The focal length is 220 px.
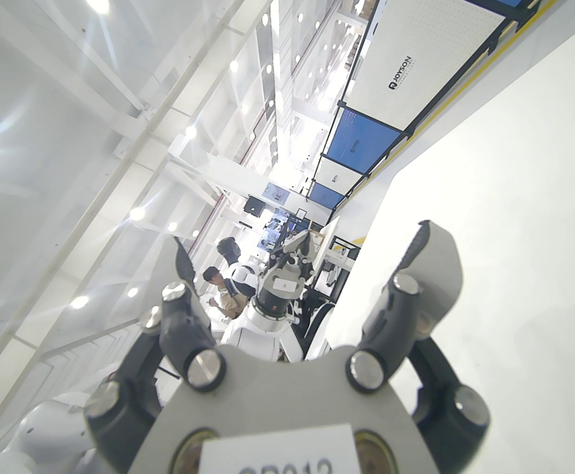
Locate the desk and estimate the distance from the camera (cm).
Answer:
[505, 200], 25.0 cm

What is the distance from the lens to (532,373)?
6.47 inches

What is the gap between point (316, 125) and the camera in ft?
22.82

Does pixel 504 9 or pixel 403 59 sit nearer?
pixel 504 9

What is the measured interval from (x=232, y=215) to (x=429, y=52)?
6.58 m

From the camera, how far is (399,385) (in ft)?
0.95

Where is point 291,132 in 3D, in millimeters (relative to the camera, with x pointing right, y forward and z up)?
(236, 7213, 3744)

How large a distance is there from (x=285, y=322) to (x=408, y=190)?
45.5 centimetres

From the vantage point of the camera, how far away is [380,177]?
331.5 cm

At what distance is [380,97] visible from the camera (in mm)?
2502

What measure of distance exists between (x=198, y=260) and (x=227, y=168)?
11.605 feet

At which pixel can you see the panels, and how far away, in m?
(424, 70), 2.034 m

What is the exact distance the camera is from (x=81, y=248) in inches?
198.59

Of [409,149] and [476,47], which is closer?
[476,47]

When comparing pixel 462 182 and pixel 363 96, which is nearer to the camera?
pixel 462 182

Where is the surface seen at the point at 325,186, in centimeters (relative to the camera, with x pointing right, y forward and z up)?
(104.0, 537.5, 133.5)

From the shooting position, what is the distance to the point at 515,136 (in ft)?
0.90

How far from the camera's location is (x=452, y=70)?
1.93m

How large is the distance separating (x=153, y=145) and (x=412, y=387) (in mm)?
6728
